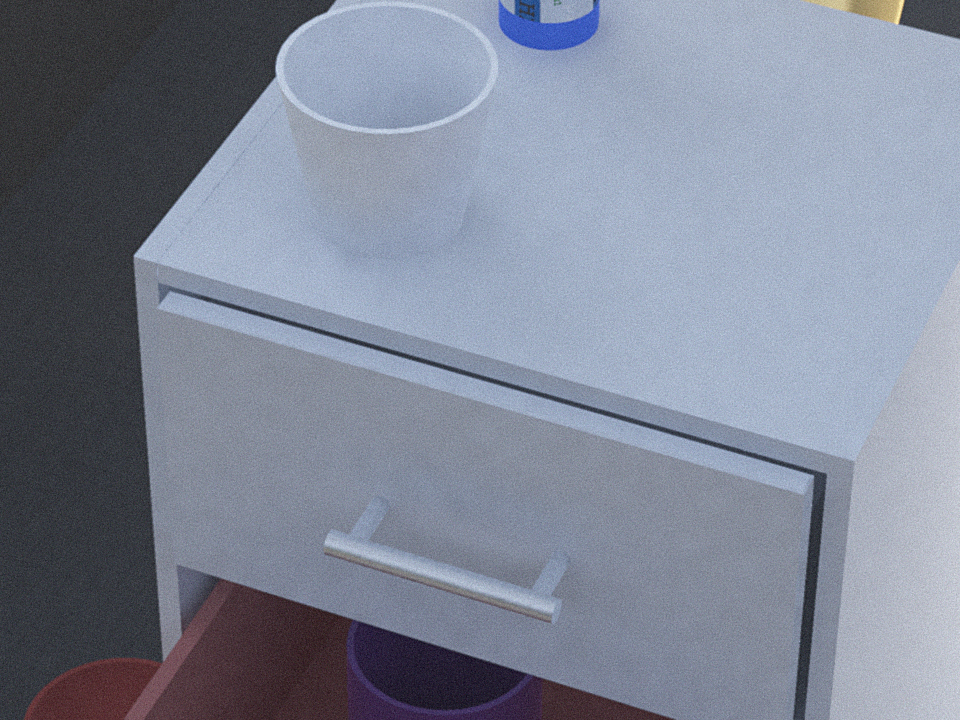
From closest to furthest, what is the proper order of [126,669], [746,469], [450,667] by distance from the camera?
[746,469], [450,667], [126,669]

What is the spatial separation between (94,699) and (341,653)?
0.238m

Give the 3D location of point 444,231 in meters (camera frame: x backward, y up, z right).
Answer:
(-1.523, 0.053, -0.015)

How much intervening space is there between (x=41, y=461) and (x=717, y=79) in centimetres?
68.0

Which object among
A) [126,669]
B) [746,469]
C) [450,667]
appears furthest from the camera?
[126,669]

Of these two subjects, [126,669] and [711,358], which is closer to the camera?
[711,358]

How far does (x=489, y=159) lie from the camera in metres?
1.574

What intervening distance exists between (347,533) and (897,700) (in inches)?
11.11

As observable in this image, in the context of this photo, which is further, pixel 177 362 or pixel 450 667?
pixel 450 667

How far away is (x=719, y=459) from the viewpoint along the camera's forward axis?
1449mm

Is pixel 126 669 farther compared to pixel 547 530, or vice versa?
pixel 126 669

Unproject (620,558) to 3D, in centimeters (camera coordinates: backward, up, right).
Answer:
(-149.9, -8.1, 5.7)

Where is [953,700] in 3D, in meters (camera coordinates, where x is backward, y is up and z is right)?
(-1.823, -0.169, 0.235)

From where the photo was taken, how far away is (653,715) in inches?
69.63

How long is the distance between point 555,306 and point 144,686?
56.7cm

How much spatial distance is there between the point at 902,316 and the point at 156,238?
0.311 metres

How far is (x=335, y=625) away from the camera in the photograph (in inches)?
71.41

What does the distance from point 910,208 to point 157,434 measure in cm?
33.7

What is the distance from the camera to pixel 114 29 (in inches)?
95.62

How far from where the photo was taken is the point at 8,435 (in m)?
2.181

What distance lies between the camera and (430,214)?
150.8 centimetres

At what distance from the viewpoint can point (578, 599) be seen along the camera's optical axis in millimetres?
1524

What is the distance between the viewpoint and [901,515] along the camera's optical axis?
5.101ft
